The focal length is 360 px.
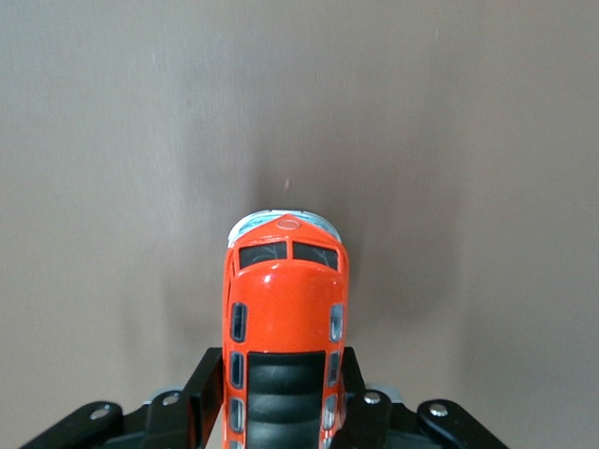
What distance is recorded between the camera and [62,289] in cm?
16.4

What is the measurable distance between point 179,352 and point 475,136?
175 millimetres

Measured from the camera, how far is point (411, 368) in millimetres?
188

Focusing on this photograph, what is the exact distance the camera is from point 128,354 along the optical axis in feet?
0.567

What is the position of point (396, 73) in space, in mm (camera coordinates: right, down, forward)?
(42, -69, 161)

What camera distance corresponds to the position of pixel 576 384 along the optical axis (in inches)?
7.86

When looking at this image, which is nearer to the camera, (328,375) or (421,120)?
(328,375)

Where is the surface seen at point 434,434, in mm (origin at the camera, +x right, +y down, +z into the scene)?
(36, 56, 98)

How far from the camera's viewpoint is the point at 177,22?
0.149 metres

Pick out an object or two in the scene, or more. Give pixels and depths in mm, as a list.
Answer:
- bus (283, 327): 124 mm

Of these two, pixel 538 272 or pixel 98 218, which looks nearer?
pixel 98 218

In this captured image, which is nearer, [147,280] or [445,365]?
[147,280]

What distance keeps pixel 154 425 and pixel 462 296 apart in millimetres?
150

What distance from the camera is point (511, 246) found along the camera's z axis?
18.1cm

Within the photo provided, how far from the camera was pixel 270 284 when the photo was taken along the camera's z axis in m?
0.123

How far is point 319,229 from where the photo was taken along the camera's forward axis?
0.458ft

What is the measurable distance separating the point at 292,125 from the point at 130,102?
0.228 feet

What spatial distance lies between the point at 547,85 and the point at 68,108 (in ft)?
0.702
